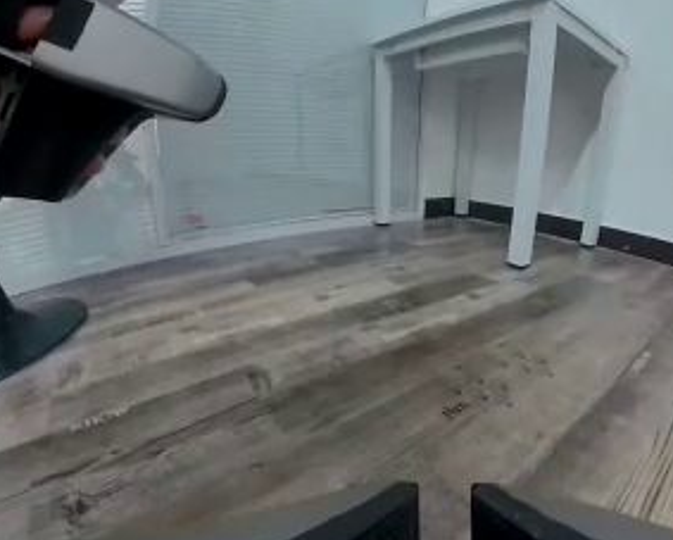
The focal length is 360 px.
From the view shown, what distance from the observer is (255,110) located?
1.276 m

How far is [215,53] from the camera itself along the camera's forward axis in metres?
1.154

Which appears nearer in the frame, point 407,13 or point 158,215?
point 158,215

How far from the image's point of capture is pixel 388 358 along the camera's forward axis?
1.784ft

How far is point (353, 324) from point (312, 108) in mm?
1012

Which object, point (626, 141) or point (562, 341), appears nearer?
point (562, 341)

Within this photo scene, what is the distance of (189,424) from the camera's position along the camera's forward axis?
434 millimetres

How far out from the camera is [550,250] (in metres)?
1.122

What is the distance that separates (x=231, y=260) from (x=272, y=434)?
0.791 m

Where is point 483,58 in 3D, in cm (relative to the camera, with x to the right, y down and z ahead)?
(42.4, -68.4, 99.1)

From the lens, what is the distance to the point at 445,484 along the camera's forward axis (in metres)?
0.306

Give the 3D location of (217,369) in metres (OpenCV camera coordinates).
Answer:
(-0.186, 0.148, 0.552)

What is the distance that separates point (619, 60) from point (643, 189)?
484 millimetres

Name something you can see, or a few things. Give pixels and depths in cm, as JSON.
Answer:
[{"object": "white desk", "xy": [500, 34], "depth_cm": 88.2}]

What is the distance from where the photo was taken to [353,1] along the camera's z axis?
4.229 feet

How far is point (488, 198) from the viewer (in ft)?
5.468

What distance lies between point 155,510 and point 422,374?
36.6 cm
